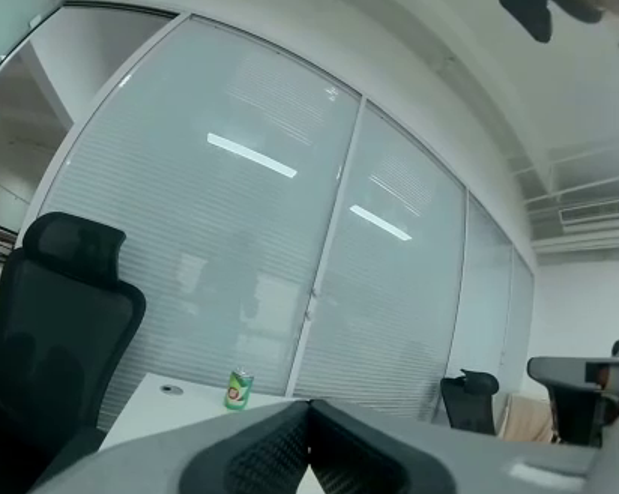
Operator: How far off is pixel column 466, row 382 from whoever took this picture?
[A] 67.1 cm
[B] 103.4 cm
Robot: [B] 103.4 cm
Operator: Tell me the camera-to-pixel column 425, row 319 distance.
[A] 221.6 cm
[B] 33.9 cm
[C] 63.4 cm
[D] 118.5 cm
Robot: [D] 118.5 cm
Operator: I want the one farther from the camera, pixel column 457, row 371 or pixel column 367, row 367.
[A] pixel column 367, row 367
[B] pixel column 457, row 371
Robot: [B] pixel column 457, row 371
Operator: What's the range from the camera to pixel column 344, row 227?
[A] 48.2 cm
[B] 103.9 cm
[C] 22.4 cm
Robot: [B] 103.9 cm
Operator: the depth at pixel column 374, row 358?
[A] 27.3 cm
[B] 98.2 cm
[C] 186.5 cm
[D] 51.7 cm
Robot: [B] 98.2 cm
